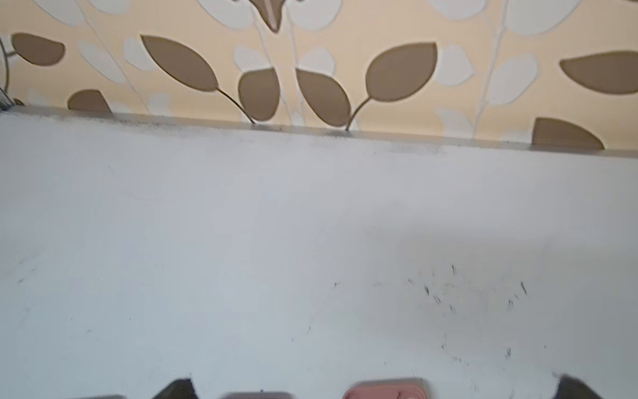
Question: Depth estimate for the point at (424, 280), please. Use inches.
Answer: About 14.8 in.

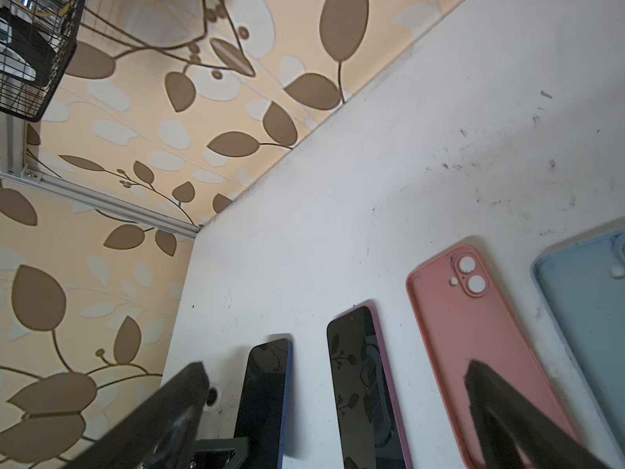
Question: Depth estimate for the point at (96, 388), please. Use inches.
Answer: About 26.8 in.

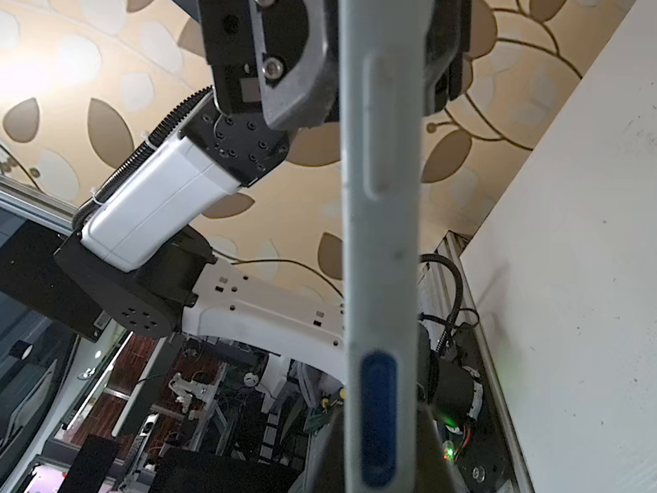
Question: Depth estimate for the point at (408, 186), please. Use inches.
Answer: About 2.3 in.

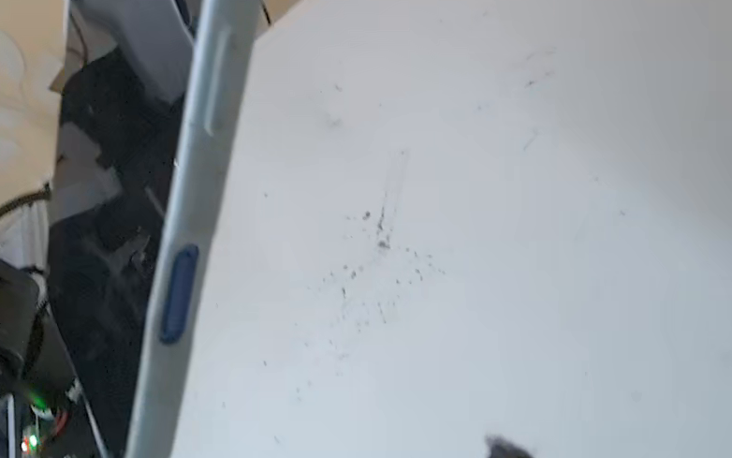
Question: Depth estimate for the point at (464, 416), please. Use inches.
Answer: About 16.9 in.

